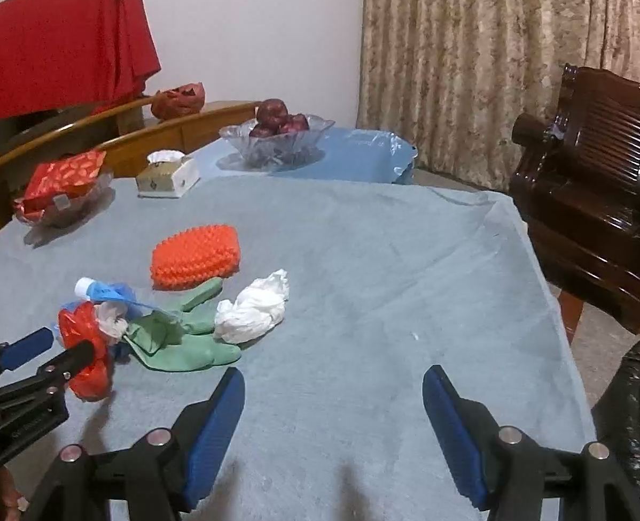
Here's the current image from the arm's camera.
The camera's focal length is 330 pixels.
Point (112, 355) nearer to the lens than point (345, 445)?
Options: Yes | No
No
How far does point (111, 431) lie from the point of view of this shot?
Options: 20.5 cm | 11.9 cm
20.5 cm
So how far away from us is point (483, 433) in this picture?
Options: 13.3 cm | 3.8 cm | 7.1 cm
7.1 cm
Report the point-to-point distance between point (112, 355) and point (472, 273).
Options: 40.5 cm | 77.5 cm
40.5 cm
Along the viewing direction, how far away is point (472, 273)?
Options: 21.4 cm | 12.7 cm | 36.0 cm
36.0 cm
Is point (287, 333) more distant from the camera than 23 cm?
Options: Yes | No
Yes
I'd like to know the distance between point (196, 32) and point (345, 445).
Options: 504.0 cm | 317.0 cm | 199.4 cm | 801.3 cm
199.4 cm
